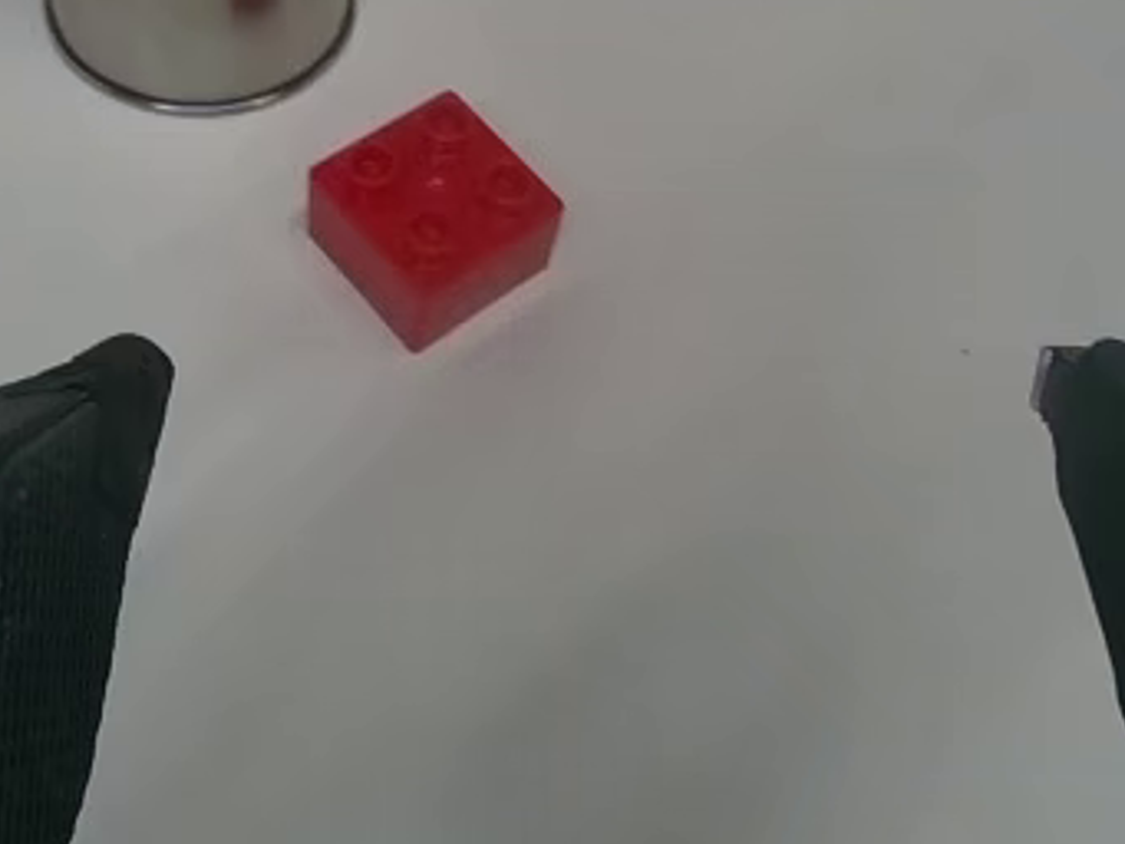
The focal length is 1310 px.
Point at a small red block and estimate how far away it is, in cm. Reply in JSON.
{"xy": [427, 212], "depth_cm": 21.7}
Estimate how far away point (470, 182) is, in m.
0.223
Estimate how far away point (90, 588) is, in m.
0.086
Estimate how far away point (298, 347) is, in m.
0.225
